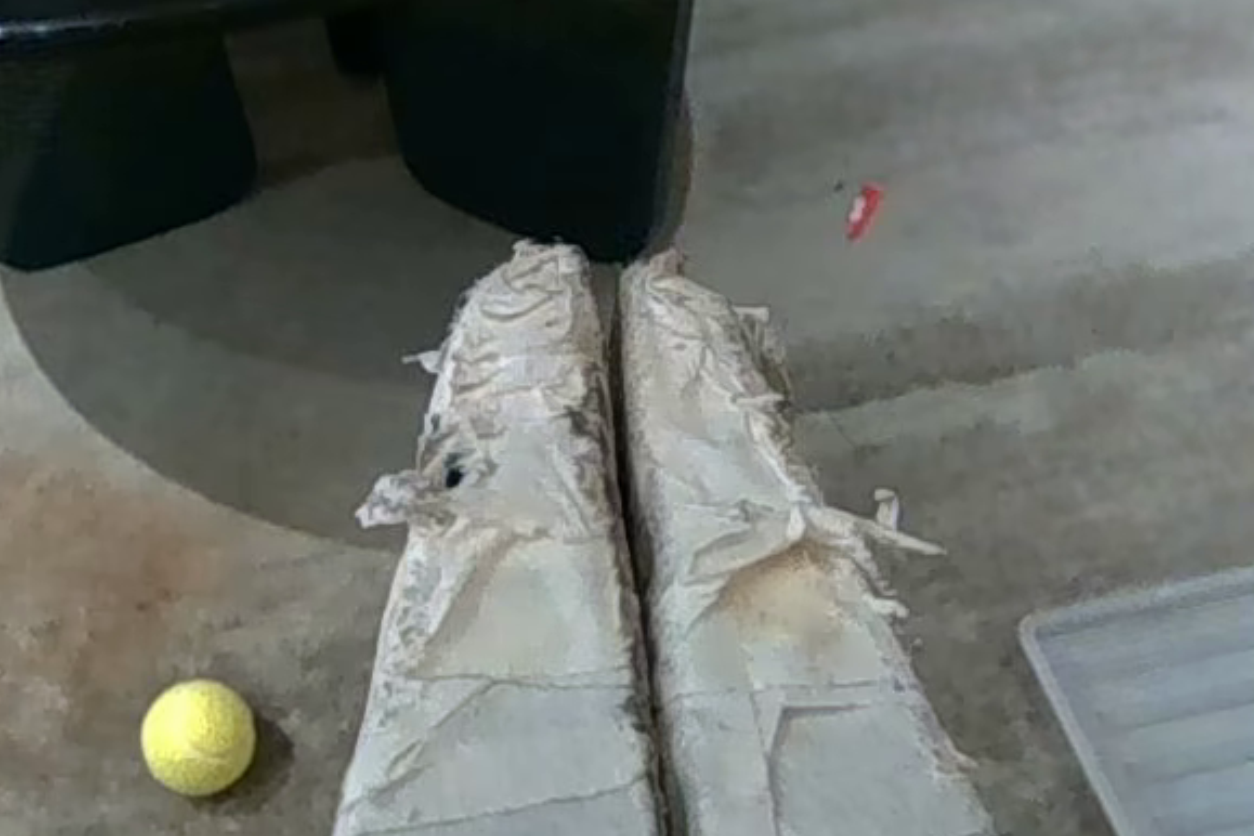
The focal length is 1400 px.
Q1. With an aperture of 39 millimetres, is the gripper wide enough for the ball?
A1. No.

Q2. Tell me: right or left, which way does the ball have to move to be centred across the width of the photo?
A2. Right.

